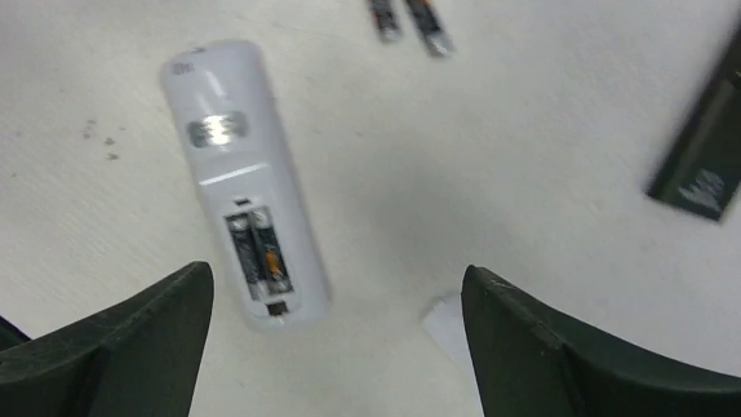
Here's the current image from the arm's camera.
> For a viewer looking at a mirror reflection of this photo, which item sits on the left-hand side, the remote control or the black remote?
The black remote.
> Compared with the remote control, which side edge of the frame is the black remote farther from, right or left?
Left.
